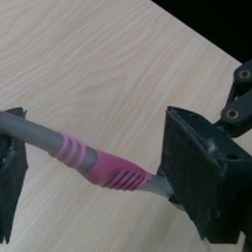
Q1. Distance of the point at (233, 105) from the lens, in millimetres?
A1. 161

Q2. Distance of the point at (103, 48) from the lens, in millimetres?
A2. 348

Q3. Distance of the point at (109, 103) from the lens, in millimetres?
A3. 299

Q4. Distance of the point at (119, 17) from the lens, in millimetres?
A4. 405

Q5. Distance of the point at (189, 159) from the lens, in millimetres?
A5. 92

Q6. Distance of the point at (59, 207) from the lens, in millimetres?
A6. 214

